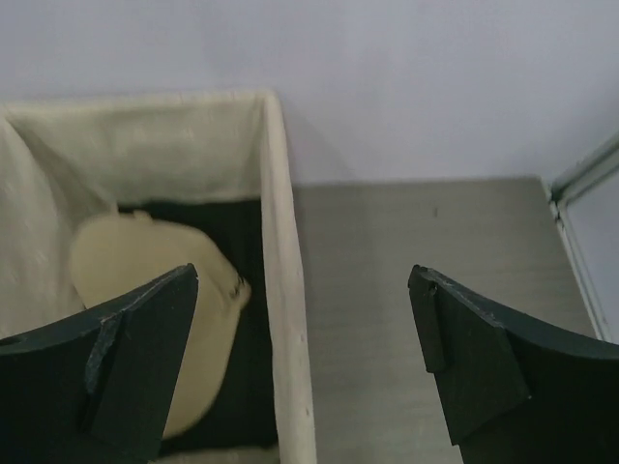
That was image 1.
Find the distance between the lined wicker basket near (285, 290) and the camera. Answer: 0.279m.
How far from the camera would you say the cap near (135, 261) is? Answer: 0.346m.
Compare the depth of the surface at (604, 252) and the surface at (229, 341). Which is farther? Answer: The surface at (604, 252).
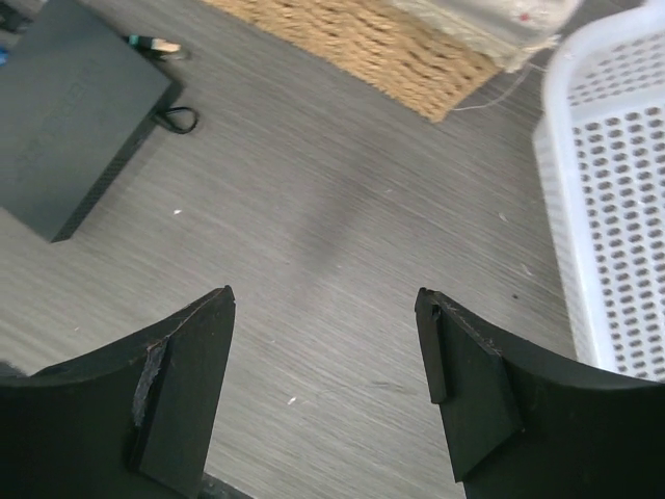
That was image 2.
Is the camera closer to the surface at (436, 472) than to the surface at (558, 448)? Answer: No.
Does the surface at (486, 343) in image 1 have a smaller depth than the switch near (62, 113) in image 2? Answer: Yes.
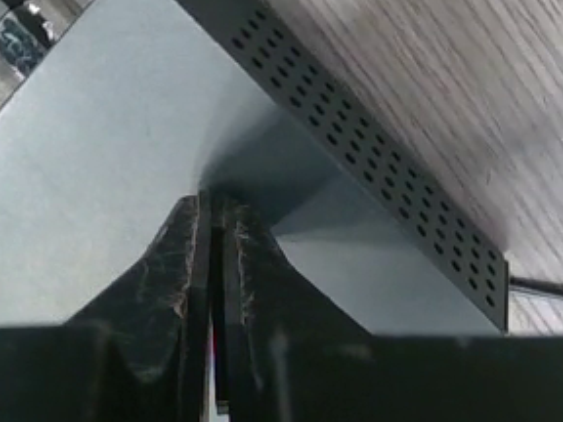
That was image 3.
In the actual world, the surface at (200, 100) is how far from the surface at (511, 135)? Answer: 0.063m.
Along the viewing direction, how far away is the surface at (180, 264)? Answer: 0.105m.
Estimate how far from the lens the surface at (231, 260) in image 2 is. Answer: 0.337m.
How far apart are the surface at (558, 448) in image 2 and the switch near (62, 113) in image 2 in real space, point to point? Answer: 0.362m.
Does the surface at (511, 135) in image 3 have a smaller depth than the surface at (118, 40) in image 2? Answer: Yes.
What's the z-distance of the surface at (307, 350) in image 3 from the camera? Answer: 0.036m.
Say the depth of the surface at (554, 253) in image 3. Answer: 0.167m.
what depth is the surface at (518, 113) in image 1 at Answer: 0.421m.
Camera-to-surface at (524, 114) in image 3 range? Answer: 0.150m.
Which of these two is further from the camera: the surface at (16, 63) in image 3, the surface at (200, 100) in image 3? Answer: The surface at (16, 63) in image 3.
